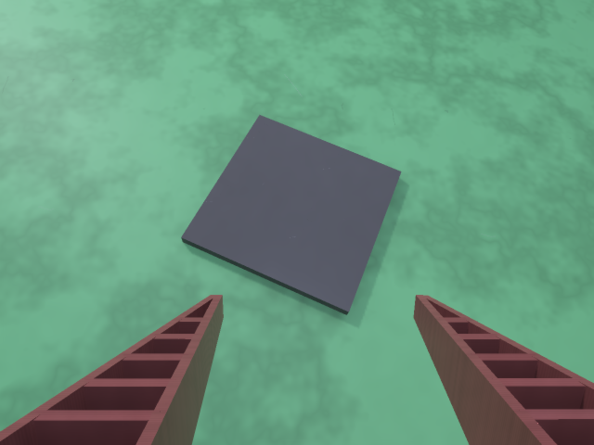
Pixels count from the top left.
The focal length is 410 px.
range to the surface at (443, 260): 23.5 cm
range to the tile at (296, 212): 23.4 cm
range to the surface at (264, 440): 18.5 cm
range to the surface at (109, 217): 22.8 cm
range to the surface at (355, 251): 22.6 cm
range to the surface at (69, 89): 26.6 cm
